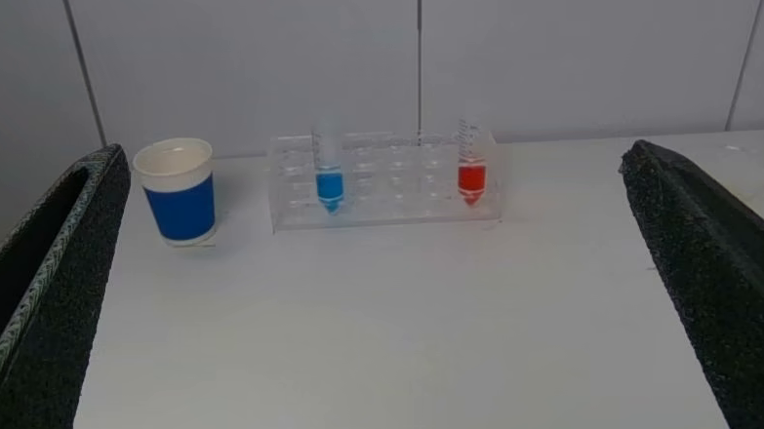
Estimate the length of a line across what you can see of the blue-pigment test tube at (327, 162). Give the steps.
Real span ≈ 10.7 cm
Opposite edges: (323, 118), (332, 213)
Apparent span = √((332 − 323)² + (213 − 118)²) = 95 px
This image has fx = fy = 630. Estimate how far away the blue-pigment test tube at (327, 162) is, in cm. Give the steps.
Distance = focal length × real span / apparent span = 630 × 10.7 / 95 = 71.0 cm
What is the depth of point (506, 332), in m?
0.510
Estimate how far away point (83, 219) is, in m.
0.098
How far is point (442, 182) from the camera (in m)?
0.662
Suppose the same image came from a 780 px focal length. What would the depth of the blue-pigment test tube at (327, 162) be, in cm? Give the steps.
Distance = focal length × real span / apparent span = 780 × 10.7 / 95 = 87.9 cm
